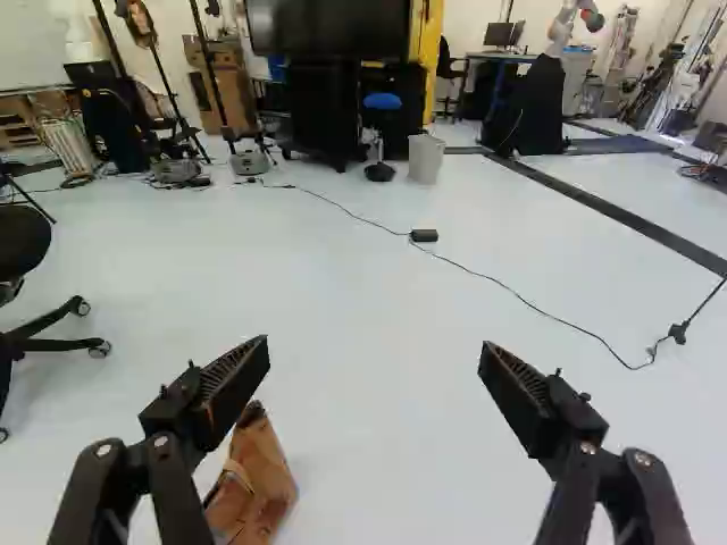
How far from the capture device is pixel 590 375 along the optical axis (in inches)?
45.54

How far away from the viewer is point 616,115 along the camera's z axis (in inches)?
255.17

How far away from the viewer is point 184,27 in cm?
350.2

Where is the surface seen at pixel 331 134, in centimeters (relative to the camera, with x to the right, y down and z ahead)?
(-44.0, -153.9, 280.1)

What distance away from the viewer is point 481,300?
150.5 centimetres

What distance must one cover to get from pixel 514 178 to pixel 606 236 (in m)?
1.296

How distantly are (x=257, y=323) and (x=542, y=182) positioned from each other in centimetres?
330.4

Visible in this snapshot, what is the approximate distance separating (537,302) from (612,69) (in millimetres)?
7969

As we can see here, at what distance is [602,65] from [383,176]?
7.026 meters

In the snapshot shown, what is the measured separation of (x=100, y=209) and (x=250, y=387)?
10.434ft

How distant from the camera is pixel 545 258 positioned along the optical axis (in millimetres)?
1848

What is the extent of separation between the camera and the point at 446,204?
8.096ft

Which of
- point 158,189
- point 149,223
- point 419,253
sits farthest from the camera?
point 158,189

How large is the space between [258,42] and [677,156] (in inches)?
251.06

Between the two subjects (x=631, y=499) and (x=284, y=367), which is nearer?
(x=631, y=499)

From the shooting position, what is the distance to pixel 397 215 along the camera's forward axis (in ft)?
7.459

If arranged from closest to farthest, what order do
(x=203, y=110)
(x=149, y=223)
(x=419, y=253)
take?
(x=419, y=253)
(x=149, y=223)
(x=203, y=110)

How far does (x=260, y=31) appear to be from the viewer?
7.427 feet

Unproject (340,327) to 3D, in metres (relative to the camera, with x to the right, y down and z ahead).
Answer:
(-0.163, 0.216, 1.321)

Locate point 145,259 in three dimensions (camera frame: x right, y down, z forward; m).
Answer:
(-1.454, -0.151, 1.716)

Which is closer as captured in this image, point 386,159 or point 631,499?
point 631,499

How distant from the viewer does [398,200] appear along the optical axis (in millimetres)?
2512

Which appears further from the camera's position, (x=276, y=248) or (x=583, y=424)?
(x=276, y=248)
